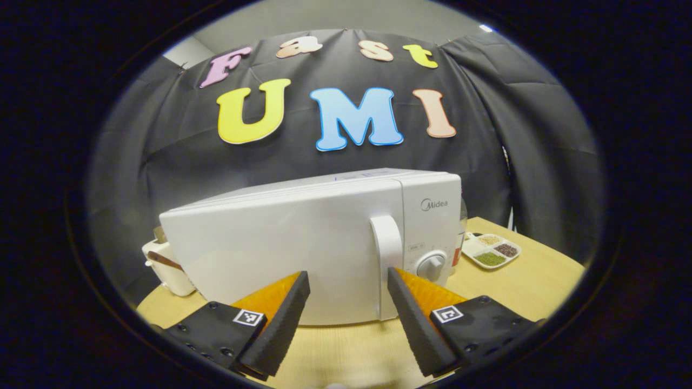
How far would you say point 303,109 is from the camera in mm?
609

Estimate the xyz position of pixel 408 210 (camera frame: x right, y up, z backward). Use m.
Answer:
(0.063, -0.016, -0.163)

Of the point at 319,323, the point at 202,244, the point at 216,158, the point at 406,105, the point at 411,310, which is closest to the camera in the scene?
the point at 411,310

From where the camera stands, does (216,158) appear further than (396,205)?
Yes

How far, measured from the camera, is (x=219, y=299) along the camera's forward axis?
16.7 centimetres

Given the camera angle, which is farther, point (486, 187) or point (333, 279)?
point (486, 187)

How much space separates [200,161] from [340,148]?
1.997 feet

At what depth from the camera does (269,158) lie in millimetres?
605

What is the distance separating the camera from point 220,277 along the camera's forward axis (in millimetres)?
160

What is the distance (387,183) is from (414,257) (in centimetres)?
10.5

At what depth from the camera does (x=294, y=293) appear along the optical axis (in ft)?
0.341

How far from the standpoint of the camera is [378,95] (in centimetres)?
65.0

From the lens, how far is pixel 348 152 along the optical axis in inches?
25.77

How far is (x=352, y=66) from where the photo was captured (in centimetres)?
61.9

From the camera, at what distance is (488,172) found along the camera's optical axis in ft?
2.289

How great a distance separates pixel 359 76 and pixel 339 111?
262mm

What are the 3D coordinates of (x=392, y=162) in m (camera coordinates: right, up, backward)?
(0.195, 0.161, -0.683)

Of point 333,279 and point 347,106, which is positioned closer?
point 333,279

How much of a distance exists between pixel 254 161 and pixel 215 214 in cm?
52.4

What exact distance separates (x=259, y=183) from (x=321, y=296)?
558 millimetres

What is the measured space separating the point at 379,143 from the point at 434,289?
2.172 ft

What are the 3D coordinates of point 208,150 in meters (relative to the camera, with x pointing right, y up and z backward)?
(-0.572, 0.220, -0.532)

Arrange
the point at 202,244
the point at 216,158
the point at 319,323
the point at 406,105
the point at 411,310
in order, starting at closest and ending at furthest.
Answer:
the point at 411,310, the point at 202,244, the point at 319,323, the point at 216,158, the point at 406,105
